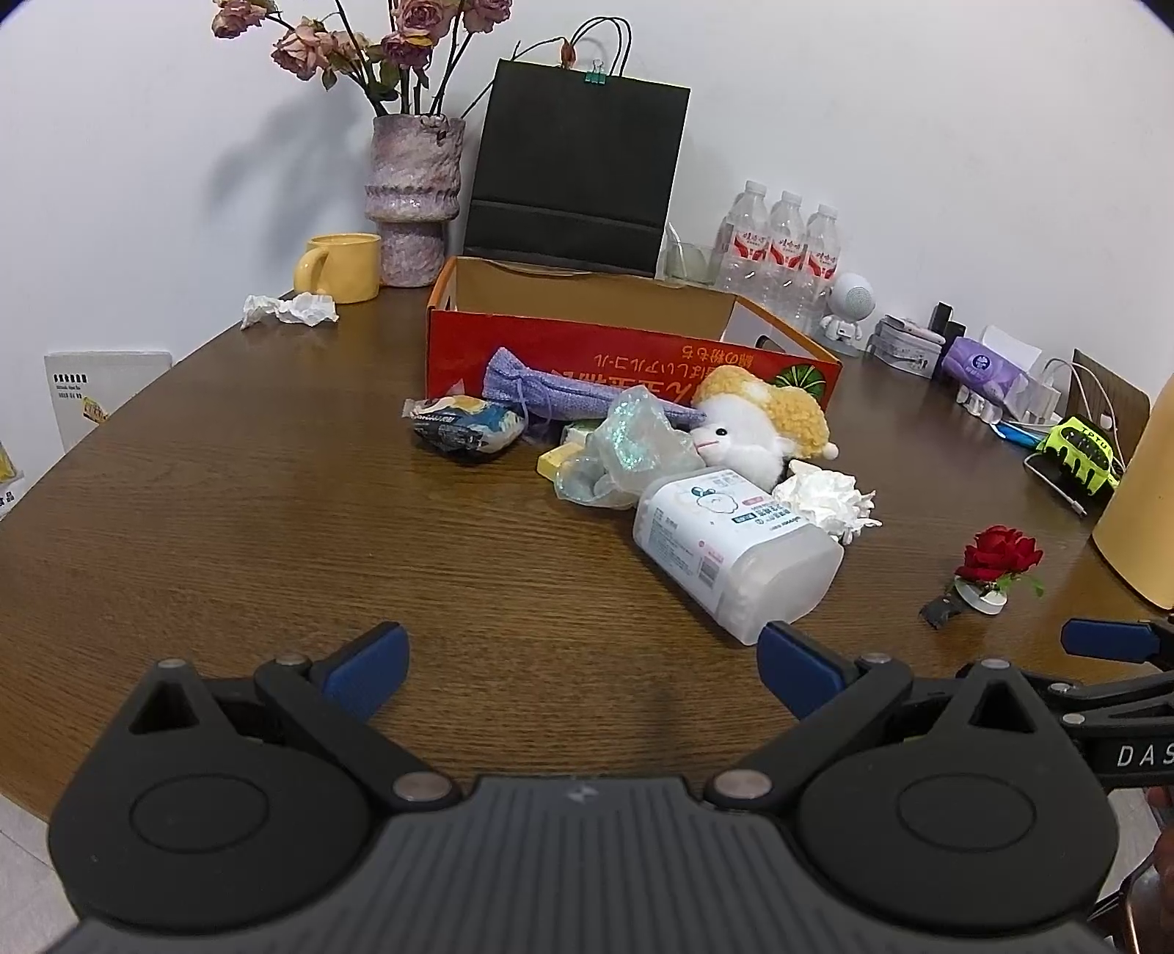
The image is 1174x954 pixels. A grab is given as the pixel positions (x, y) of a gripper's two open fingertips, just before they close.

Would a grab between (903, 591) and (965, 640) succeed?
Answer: Yes

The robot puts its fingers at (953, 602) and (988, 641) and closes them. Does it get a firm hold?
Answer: No

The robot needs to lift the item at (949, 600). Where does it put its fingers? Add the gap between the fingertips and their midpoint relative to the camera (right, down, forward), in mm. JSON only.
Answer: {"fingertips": [[926, 592], [963, 634]], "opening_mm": 38, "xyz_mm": [213, 72, 267]}

